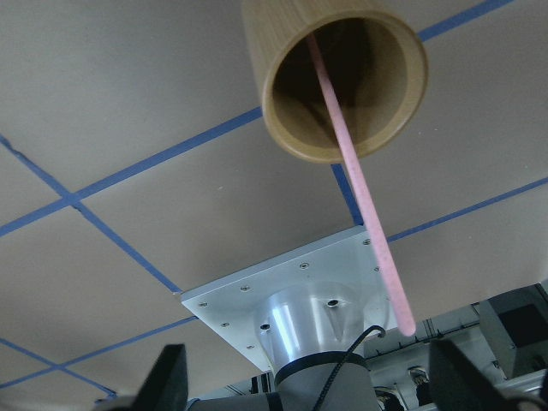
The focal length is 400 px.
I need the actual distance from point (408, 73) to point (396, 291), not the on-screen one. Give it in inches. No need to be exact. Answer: Around 4 in.
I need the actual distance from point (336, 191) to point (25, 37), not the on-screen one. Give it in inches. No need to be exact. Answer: Around 12 in.
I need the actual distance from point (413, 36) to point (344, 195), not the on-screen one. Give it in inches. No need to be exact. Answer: Around 10 in.
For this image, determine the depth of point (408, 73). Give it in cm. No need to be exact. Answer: 20 cm, roughly.
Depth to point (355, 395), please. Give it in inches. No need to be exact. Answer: I'd estimate 17 in.
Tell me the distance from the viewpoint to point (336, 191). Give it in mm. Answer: Around 420 mm.
